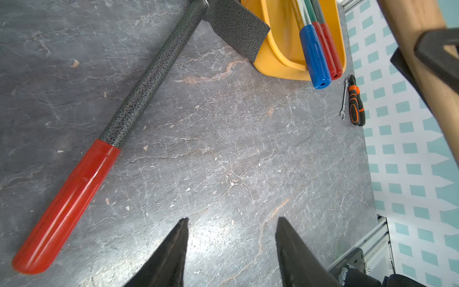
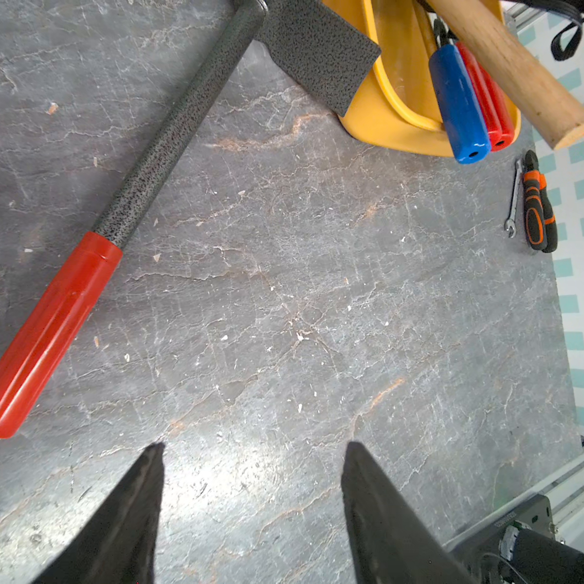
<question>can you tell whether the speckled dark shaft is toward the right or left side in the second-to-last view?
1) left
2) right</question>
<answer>1</answer>
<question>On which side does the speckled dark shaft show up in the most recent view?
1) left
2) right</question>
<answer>1</answer>
